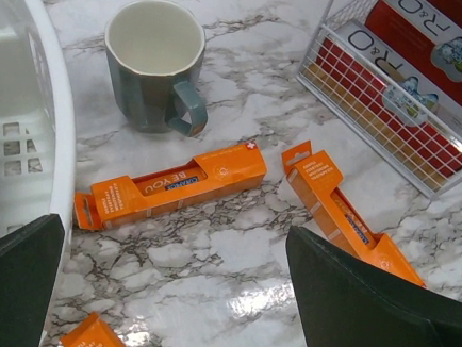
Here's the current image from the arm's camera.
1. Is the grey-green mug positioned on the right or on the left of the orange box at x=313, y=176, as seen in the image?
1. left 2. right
1
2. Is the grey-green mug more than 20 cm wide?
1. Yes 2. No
2
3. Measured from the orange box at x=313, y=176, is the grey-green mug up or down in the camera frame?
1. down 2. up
2
